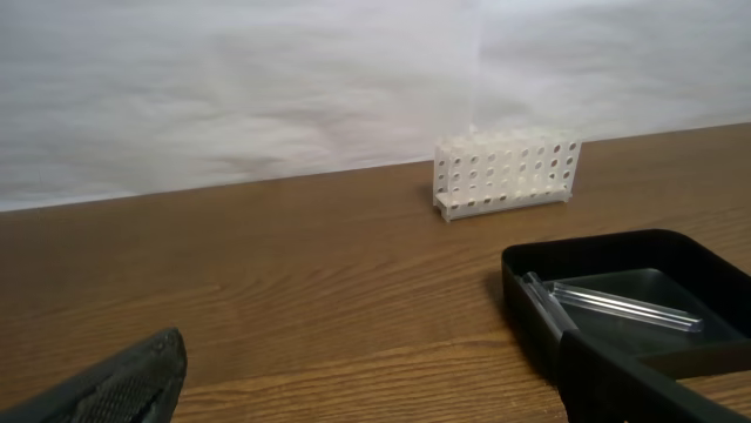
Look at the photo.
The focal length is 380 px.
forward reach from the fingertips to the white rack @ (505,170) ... 385 mm
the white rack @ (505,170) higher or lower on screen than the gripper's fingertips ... higher
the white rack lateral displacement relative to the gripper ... 147 mm right
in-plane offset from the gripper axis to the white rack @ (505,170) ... 147 mm right; 91 mm down
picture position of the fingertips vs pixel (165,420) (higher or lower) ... higher
